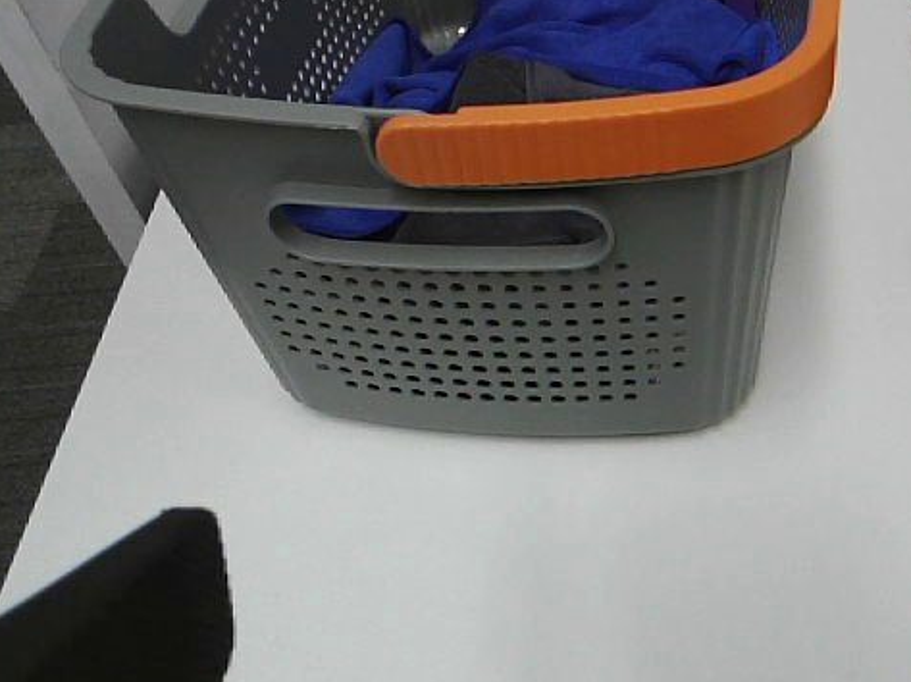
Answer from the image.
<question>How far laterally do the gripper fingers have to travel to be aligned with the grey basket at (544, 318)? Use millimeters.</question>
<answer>16 mm to the left.</answer>
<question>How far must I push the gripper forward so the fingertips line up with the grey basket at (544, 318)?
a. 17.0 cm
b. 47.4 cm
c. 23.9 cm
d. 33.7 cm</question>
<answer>c</answer>
